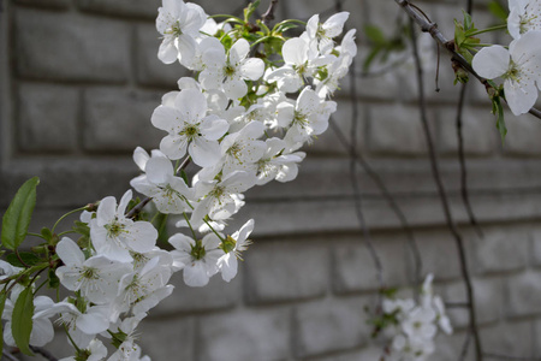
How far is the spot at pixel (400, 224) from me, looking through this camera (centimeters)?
Around 207.6cm

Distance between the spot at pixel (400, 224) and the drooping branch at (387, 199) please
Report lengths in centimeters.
Around 8.8cm

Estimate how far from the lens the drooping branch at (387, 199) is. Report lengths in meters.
Around 2.024m

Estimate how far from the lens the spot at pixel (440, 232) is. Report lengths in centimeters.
Around 217.4cm

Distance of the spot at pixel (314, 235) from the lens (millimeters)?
Around 1955mm

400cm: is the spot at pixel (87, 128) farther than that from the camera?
No

